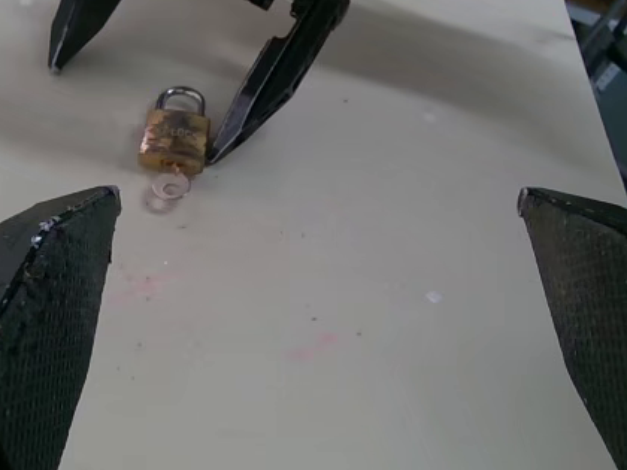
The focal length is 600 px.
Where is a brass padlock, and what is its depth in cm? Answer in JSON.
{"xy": [178, 133], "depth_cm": 21.8}
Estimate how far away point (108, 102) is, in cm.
23.0
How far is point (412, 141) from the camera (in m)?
0.25
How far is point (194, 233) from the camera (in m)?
0.20
